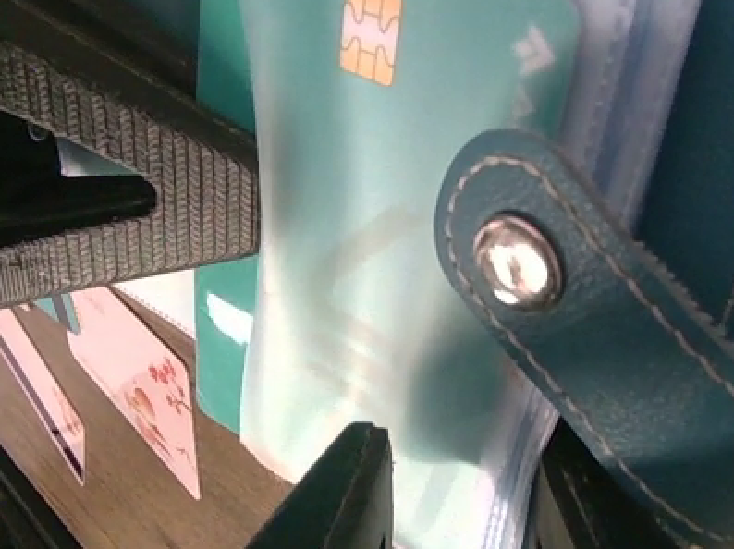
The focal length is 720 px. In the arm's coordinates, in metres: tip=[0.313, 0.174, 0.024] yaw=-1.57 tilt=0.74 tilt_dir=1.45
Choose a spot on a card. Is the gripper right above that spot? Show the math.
Card: at (132, 366)
Where the gripper would land: (466, 459)
Offset right in the image: about -0.145 m
Offset up in the image: about -0.055 m, after correcting for the viewing angle (in raw pixels, the point is above the landing spot)
Image right, in the arm's axes = (cos(yaw), sin(yaw)) = (cos(-1.57), sin(-1.57)) = (0.001, -1.000)
Image up, in the arm's axes = (-sin(yaw), cos(yaw)) = (1.000, 0.001)
Move = offset right * image right + offset up * image up = -0.145 * (0.001, -1.000) + (-0.055) * (1.000, 0.001) = (-0.055, 0.145) m
New position = tip + move = (0.313, 0.174) + (-0.055, 0.145) = (0.258, 0.319) m
Distance to move = sqrt((-0.055)^2 + 0.145^2) = 0.155 m
Lined up (within 0.02 m)? 0.155 >= 0.02, so no
